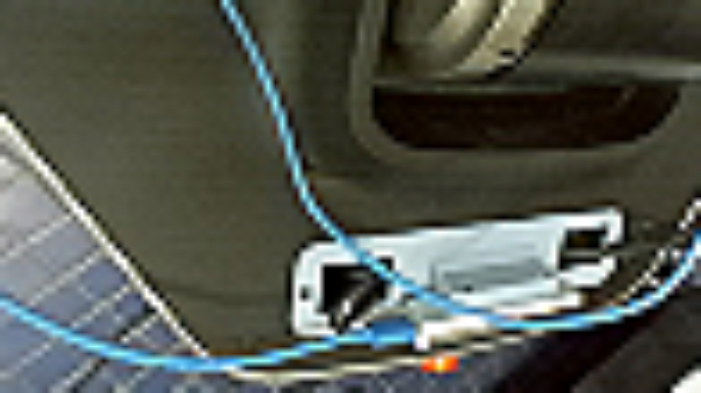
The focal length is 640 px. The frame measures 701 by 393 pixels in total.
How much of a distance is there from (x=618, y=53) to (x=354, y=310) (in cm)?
16.9

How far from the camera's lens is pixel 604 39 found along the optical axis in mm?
229

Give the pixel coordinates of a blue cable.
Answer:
(268, 82)

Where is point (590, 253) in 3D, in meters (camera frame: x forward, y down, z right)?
(0.399, 0.037, 0.155)

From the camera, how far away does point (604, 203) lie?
39.3cm

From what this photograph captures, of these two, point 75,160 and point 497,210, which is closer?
point 75,160

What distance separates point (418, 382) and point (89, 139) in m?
0.782

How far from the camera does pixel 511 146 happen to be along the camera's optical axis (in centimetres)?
32.1

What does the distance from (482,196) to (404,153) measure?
79 millimetres

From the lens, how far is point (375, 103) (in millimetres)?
314

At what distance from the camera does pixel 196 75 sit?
0.861ft

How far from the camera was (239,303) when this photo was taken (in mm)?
317

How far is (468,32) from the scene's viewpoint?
220 millimetres

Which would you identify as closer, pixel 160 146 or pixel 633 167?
pixel 160 146

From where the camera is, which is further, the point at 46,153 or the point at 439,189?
the point at 439,189

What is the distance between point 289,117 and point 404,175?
0.068 meters

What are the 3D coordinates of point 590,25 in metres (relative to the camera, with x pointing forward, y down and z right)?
(0.220, -0.062, 0.086)

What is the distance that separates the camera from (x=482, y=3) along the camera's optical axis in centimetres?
21.1
